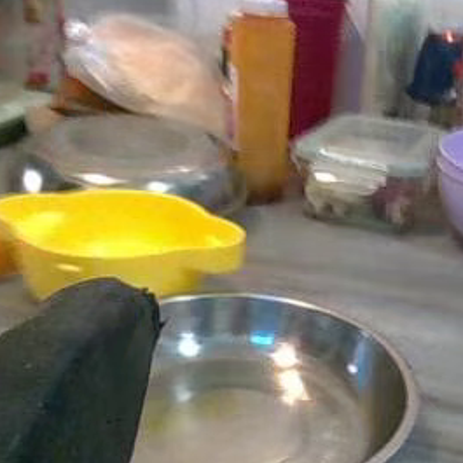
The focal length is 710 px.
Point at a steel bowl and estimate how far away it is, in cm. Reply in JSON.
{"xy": [95, 151], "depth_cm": 48.2}
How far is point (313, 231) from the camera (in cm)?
53.3
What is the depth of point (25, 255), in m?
0.352
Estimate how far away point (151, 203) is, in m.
0.413
